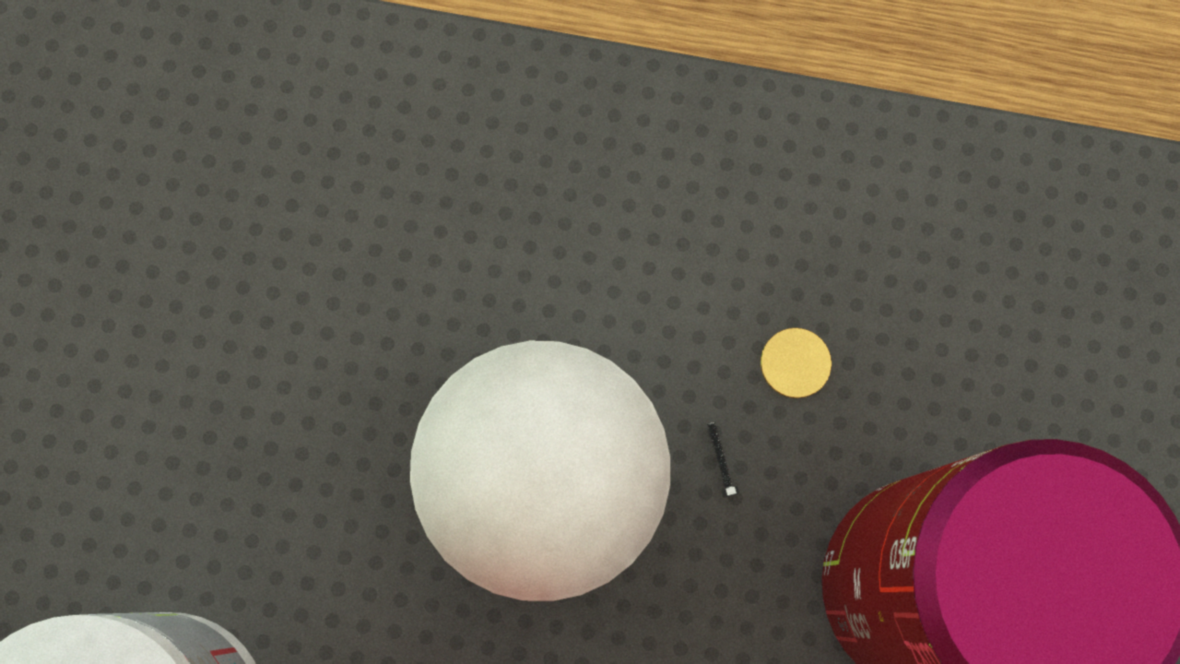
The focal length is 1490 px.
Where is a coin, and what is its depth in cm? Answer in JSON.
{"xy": [796, 362], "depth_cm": 47.1}
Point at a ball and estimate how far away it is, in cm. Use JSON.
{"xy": [540, 470], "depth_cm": 39.1}
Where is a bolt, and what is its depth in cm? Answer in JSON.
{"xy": [722, 463], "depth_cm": 46.4}
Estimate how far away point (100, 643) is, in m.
0.355
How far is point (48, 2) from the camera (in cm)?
48.6
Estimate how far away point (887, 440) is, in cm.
47.0
